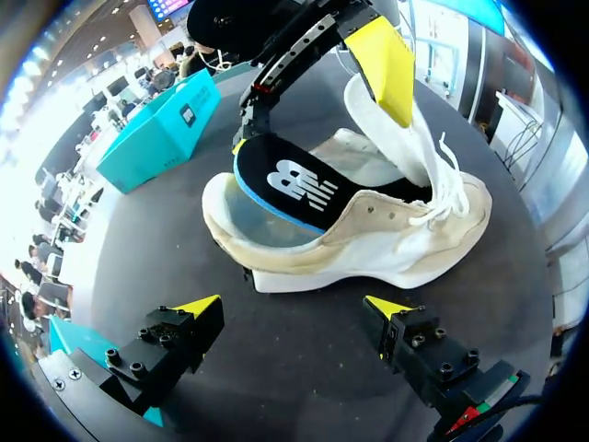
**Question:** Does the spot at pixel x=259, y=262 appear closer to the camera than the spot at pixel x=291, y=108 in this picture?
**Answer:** yes

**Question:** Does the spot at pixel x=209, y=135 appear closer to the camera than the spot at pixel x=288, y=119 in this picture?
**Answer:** no

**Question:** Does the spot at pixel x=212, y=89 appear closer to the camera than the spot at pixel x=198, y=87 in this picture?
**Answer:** no

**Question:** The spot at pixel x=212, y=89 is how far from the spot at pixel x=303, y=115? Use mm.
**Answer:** 381

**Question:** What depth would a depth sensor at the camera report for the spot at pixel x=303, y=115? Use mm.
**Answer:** 351

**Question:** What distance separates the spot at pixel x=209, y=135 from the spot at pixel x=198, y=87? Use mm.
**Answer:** 188

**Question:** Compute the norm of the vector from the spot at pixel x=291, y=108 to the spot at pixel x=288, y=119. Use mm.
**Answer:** 51

